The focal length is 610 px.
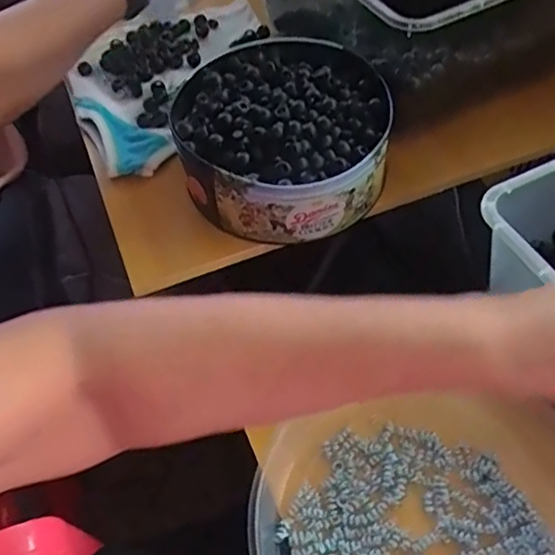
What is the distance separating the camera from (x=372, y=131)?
526 millimetres

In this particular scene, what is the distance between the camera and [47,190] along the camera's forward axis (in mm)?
688

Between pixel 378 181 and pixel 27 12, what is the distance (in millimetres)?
336

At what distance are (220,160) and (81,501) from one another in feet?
2.295

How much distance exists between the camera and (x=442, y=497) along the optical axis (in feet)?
1.406

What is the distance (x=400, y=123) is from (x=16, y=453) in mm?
426

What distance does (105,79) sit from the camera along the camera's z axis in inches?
27.13

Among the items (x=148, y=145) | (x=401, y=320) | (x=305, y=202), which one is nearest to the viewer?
(x=401, y=320)

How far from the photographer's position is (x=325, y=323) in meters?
0.283

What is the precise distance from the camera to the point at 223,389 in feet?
0.954

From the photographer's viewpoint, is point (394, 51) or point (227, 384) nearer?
point (227, 384)

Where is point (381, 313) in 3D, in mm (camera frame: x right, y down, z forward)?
(48, 17, 280)

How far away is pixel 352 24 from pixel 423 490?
1.438 feet

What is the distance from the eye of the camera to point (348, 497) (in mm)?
433

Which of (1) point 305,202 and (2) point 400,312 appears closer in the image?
(2) point 400,312

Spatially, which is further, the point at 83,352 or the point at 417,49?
the point at 417,49

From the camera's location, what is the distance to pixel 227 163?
51.3cm

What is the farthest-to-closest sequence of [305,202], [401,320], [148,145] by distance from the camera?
[148,145] > [305,202] > [401,320]

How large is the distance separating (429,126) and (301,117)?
6.02 inches

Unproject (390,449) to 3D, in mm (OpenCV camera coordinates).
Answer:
(84, 129, 453)

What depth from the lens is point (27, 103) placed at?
1.792 ft

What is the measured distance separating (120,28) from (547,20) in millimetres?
458

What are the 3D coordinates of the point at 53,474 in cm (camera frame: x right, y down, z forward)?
(-11.3, 10.0, 30.9)
